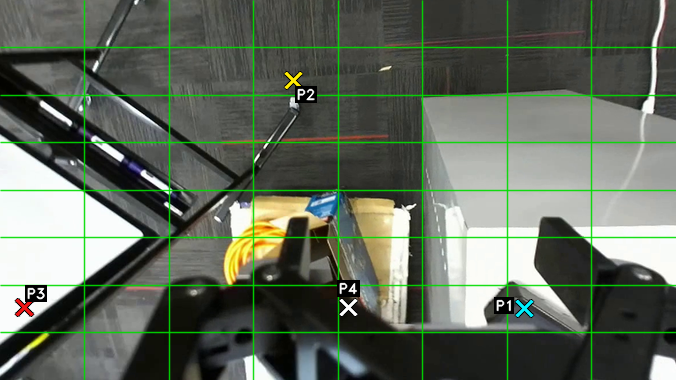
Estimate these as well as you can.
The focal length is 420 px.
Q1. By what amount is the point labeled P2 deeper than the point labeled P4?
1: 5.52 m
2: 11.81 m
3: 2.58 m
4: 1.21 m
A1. 4

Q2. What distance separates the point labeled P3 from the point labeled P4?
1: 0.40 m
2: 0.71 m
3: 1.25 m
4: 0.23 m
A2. 2

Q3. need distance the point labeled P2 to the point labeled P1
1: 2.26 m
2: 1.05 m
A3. 2

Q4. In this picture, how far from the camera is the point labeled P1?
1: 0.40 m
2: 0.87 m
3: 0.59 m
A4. 1

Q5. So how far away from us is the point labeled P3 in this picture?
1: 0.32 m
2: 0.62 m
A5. 2

